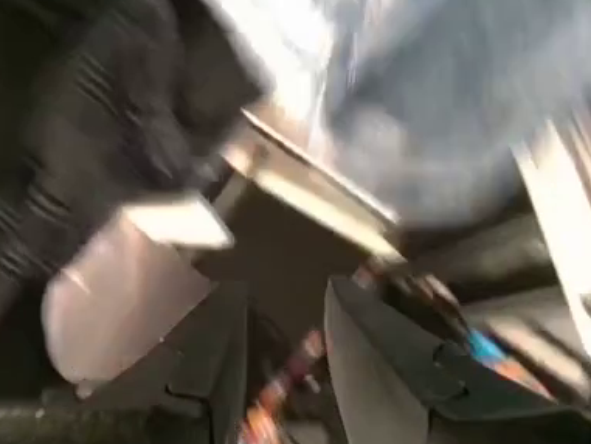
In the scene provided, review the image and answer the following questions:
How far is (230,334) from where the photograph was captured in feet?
0.25

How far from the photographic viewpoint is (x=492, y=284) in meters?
0.33

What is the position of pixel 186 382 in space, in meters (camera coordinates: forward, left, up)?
(0.061, 0.014, -0.020)

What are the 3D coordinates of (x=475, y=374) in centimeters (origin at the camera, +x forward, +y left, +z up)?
(6.8, -2.3, -2.0)

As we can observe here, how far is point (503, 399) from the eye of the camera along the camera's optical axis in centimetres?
6.2

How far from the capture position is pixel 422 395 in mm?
64

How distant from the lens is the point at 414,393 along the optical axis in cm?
6.5

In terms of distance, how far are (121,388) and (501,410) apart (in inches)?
1.73

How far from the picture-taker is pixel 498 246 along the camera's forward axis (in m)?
0.31

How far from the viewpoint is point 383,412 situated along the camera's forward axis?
7.5cm

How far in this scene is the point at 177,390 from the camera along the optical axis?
0.194 ft

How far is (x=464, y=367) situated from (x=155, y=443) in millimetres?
47

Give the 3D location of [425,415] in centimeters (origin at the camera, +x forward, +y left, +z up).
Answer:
(6.3, -1.5, -2.3)

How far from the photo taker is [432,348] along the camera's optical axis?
7.5cm
